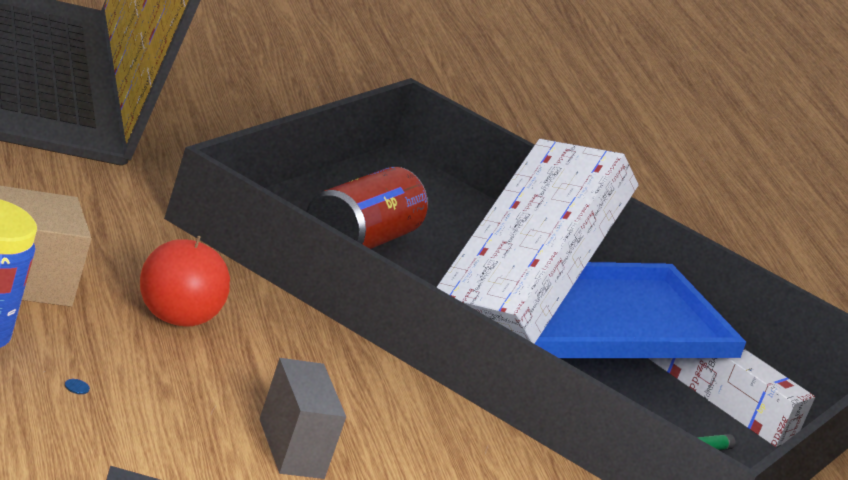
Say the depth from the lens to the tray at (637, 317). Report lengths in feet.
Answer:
7.0
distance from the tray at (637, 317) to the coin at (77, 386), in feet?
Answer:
1.9
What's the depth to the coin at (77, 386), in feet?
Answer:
5.9
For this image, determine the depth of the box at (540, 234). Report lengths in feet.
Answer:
6.7
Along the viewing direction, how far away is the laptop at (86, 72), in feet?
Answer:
7.7
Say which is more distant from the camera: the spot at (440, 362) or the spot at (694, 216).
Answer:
spot at (694, 216)
